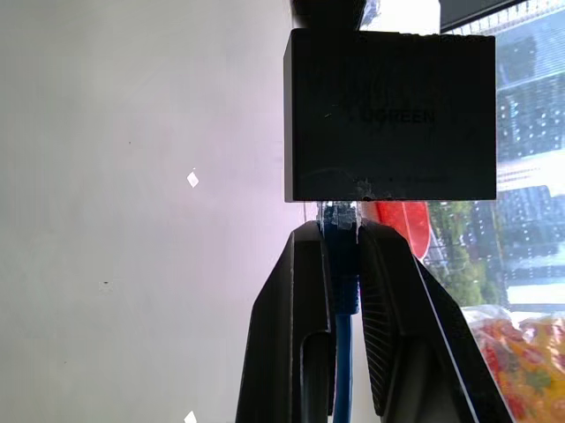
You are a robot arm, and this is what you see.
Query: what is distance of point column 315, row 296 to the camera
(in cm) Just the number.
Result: 6.6
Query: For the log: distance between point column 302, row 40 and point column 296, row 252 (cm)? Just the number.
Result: 5.0
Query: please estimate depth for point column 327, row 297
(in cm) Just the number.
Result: 6.6
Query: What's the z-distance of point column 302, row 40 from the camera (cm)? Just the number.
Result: 8.2
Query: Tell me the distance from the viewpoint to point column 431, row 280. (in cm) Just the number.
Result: 7.9
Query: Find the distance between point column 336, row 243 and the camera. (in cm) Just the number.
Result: 9.2
